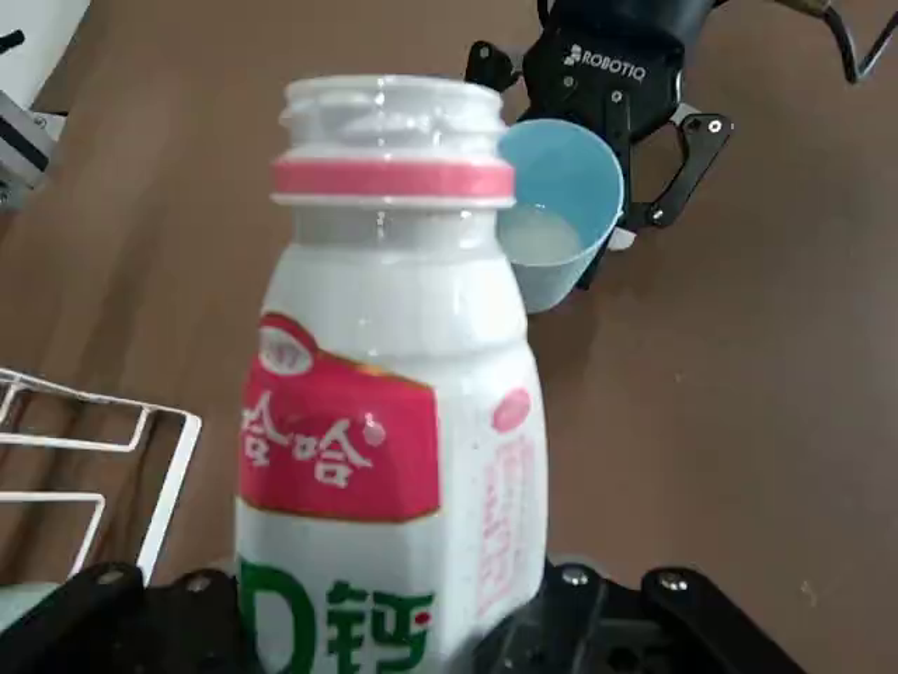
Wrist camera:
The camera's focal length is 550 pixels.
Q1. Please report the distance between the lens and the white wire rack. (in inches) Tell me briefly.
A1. The depth is 11.9 inches.

